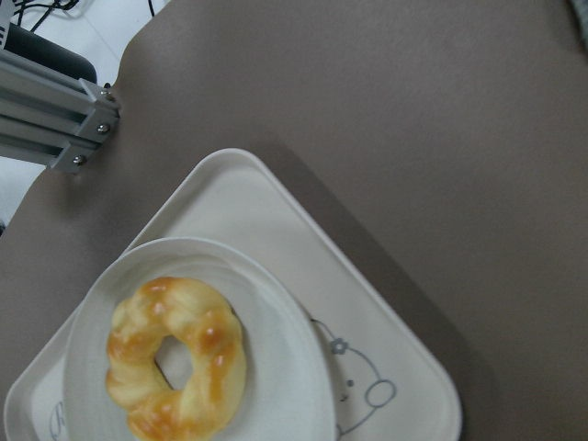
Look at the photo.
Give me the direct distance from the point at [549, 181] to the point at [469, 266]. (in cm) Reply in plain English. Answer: Around 5.6 centimeters, point to point.
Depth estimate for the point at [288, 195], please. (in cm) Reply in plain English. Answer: It's about 25.7 centimeters away.
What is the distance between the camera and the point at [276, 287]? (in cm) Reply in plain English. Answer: About 25.0 centimeters.
